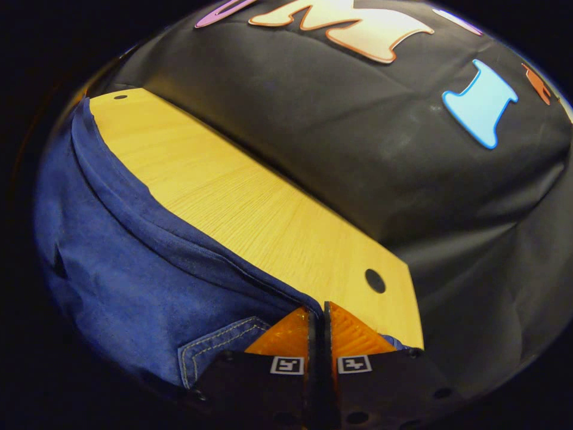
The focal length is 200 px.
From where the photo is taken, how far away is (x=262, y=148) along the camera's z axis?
0.36m

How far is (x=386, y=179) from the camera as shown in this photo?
0.32 m

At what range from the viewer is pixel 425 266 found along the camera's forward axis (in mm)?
447

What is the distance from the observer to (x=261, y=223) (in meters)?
0.27

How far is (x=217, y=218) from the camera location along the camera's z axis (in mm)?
231

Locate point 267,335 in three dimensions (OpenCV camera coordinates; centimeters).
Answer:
(-1.5, 7.9, 9.0)

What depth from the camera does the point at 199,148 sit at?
30.8 cm

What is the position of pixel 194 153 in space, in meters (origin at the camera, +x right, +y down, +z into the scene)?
(-0.166, -0.120, 0.292)

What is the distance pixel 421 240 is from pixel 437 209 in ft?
0.40

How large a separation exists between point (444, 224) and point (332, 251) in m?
0.32

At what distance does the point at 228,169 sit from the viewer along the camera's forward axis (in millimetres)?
314

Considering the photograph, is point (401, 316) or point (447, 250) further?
point (447, 250)

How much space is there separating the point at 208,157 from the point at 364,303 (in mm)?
379

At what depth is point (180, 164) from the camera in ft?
0.84

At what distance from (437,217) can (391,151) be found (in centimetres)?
23.1

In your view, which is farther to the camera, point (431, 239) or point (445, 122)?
point (431, 239)

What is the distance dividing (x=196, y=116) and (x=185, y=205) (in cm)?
31.6

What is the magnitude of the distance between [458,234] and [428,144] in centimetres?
32.5

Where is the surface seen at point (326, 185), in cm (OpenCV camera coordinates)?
(7.9, -6.8, 37.0)

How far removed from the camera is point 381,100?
23.0 cm

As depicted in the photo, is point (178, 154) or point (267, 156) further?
point (267, 156)
